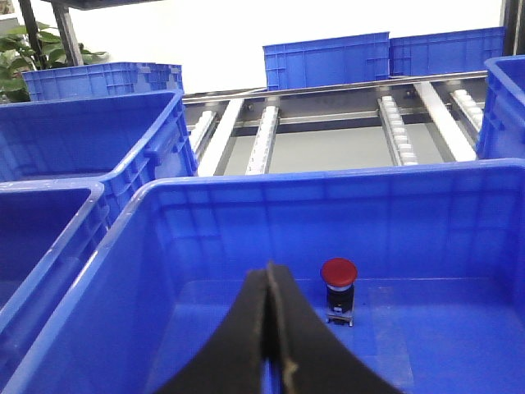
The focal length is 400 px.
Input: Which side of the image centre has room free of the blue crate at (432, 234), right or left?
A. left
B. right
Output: A
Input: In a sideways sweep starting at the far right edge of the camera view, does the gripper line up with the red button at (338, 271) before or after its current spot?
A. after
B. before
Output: B
